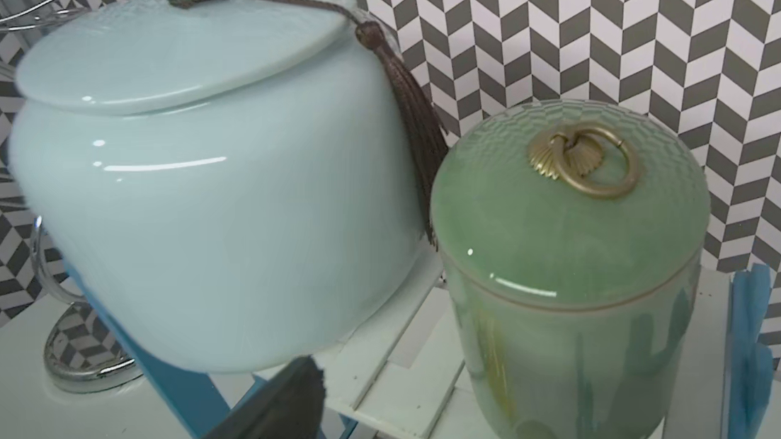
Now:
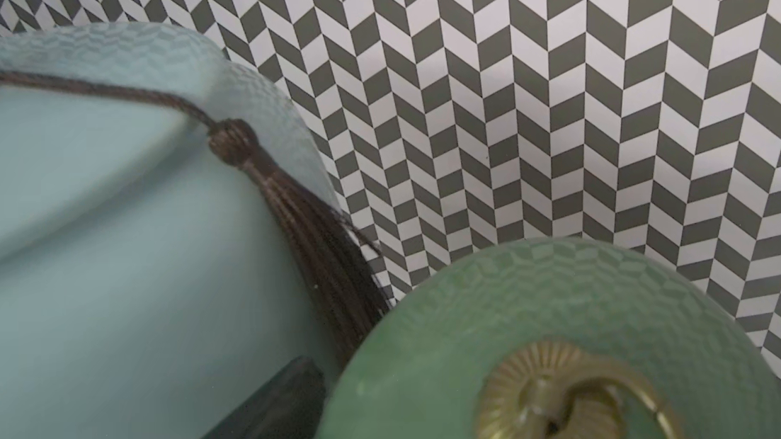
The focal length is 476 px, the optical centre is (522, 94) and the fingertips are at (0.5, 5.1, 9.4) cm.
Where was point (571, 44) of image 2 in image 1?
[578, 17]
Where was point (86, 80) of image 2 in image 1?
out of view
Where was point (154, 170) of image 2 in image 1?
[328, 47]
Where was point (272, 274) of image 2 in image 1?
[388, 119]
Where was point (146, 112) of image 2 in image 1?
[323, 14]
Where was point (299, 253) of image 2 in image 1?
[402, 109]
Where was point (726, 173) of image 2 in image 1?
[708, 127]
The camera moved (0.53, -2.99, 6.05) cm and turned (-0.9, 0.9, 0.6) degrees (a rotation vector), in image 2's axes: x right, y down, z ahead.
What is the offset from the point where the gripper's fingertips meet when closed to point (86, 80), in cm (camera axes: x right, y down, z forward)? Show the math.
In image 1: out of view, so can't triangulate
Estimated depth ≈ 11.3 cm
Right of the camera ≈ -10.5 cm
Down from the camera ≈ -0.3 cm
Offset = (right, down, depth) - fingertips = (-10.5, -0.3, 11.3) - (0.5, 5.1, 9.4) = (-11.0, -5.4, 1.9) cm
Is that point where the fingertips would close? no
